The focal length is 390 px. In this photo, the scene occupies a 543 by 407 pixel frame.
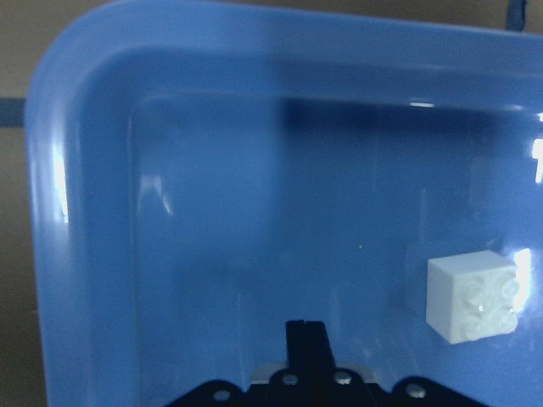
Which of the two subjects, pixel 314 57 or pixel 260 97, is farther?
pixel 260 97

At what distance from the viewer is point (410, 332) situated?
7.29 inches

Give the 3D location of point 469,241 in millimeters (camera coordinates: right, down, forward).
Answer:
(90, 17, 180)

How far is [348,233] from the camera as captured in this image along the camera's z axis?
0.167 metres

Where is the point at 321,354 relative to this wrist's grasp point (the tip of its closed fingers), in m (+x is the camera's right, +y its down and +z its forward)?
(0.003, -0.008, -0.030)

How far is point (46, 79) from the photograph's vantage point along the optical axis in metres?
0.105

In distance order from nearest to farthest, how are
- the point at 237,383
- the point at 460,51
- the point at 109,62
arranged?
1. the point at 109,62
2. the point at 460,51
3. the point at 237,383

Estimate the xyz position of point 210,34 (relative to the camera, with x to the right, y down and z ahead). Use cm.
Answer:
(-1.8, -4.8, 11.1)

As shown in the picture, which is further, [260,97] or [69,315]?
[260,97]

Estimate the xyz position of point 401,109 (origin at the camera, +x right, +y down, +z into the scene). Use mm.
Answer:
(52, -39, 159)

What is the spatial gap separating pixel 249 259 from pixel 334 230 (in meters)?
0.038

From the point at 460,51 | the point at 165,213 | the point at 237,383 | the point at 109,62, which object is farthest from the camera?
the point at 237,383

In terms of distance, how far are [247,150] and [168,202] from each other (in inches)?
1.40

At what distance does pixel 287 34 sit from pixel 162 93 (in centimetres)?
5.0

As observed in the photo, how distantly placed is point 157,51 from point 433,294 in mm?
146

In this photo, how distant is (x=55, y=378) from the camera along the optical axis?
4.79 inches

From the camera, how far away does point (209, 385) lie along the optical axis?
10.7 cm

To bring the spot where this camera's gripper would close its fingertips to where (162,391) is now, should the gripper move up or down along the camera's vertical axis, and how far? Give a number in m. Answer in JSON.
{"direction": "down", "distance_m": 0.021}

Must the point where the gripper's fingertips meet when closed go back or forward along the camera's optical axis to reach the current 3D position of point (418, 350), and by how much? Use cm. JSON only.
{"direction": "forward", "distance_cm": 2.8}

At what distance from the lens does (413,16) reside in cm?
15.3

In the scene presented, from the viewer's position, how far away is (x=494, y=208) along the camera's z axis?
17.9cm

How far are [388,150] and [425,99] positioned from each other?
25mm

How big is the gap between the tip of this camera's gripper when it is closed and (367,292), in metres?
0.038

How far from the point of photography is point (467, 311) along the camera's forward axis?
163 millimetres

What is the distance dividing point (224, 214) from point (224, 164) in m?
0.020

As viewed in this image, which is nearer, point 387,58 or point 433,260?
point 387,58

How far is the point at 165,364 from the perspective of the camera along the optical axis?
162mm
